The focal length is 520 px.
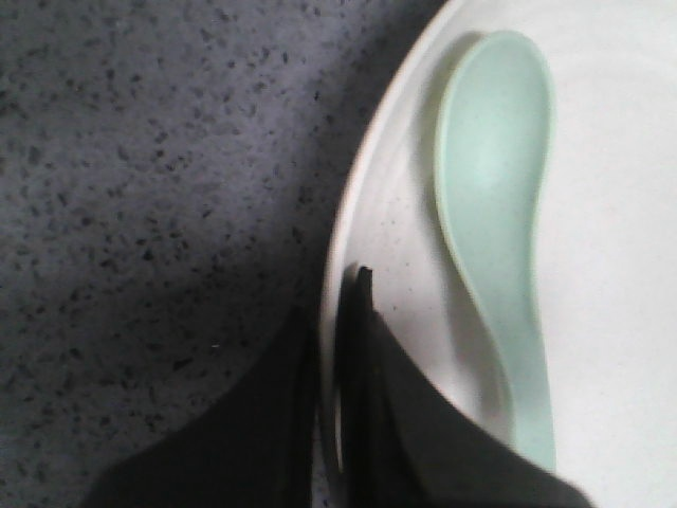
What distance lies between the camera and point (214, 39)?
5.03 inches

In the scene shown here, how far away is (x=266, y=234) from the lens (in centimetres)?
13.3

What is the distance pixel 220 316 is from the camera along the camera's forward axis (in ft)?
0.425

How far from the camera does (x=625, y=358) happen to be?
0.568 feet

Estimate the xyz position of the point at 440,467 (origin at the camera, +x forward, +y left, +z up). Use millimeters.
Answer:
(63, -12, -28)

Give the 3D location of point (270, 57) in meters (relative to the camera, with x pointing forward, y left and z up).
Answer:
(0.132, 0.018, 0.044)

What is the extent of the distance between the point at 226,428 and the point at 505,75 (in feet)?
0.352

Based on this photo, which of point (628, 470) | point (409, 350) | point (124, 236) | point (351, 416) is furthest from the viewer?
point (628, 470)

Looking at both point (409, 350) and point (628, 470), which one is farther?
point (628, 470)

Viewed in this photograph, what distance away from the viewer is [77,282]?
119 millimetres

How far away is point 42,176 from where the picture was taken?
116 mm

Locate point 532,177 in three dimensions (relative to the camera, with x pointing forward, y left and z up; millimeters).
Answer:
(140, -52, 14)

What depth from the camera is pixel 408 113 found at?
132mm

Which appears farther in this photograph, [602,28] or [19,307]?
[602,28]

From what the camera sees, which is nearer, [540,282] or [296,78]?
[296,78]

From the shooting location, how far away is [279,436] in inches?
2.65

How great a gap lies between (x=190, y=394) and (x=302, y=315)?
0.039 m

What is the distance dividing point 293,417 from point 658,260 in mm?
154

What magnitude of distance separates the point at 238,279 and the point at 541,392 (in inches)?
3.65

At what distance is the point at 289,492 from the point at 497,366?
0.097 metres

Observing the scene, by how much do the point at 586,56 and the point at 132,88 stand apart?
0.133 m

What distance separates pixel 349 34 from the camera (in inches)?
5.46

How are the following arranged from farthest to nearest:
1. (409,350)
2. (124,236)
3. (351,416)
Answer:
(409,350) → (124,236) → (351,416)
